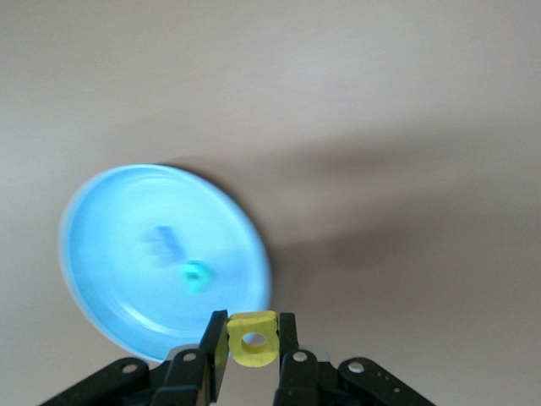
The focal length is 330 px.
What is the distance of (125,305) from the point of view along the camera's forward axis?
327 millimetres

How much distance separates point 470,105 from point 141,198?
27.3 centimetres

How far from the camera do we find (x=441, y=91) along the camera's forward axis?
0.233m

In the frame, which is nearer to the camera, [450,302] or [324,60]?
[324,60]

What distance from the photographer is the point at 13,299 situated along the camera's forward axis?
14.39 inches

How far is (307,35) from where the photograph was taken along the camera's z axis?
0.239 m

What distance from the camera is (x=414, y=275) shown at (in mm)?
273

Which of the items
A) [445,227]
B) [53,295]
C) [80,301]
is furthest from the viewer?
[53,295]

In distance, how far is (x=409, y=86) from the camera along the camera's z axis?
0.235 metres

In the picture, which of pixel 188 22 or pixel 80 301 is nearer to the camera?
pixel 188 22

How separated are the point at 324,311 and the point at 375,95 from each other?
189mm

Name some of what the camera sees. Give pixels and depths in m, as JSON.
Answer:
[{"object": "blue plate", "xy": [109, 244], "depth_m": 0.313}]

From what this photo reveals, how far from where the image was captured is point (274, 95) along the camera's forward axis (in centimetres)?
25.5

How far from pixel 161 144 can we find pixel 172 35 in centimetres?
8.7

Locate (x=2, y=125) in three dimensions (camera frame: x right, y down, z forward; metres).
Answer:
(-0.256, -0.077, 0.308)

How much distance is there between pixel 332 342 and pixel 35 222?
0.318m

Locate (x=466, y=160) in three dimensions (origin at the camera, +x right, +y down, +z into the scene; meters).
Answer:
(0.144, -0.035, 0.242)

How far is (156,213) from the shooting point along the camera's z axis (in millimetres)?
295
